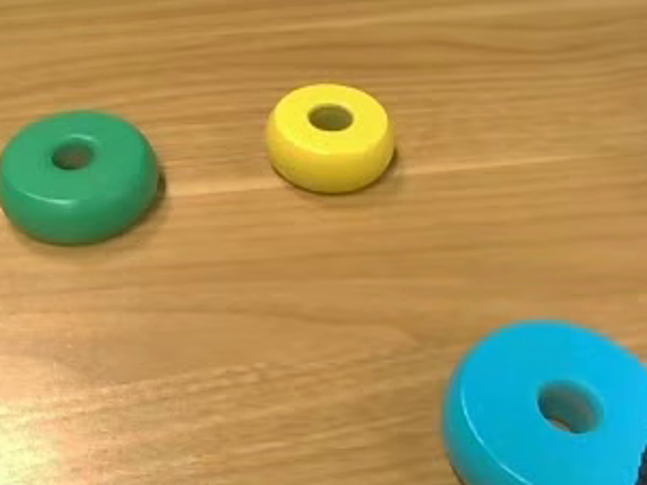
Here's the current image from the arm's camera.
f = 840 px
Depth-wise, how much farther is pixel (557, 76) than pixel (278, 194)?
It's 66 millimeters farther away.
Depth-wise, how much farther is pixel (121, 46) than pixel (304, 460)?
It's 138 millimeters farther away.
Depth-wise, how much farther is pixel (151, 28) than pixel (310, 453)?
It's 146 millimeters farther away.
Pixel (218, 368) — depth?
The camera is 256 millimeters from pixel (218, 368).
